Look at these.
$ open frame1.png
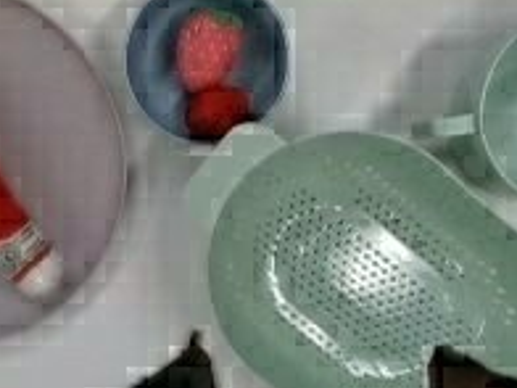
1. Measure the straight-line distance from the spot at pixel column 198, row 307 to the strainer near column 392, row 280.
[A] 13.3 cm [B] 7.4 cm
A
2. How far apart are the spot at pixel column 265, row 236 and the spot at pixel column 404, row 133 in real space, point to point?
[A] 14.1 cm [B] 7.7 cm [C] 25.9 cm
A
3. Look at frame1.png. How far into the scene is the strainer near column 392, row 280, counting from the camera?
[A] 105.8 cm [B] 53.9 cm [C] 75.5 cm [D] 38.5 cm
B
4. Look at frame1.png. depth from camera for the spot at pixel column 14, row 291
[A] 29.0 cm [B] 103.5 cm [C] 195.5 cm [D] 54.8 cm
D
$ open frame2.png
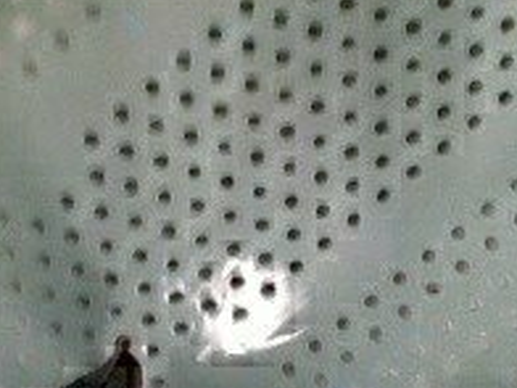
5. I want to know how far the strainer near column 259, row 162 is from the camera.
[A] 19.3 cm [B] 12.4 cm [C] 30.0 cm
A
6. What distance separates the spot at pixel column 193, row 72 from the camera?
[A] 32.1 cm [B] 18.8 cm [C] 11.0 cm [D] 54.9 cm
B
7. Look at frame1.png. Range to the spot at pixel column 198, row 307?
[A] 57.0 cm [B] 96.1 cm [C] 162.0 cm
A
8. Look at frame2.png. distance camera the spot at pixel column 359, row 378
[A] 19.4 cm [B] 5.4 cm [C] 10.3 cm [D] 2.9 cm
A
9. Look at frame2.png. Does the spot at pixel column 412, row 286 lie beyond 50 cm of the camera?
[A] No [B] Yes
A
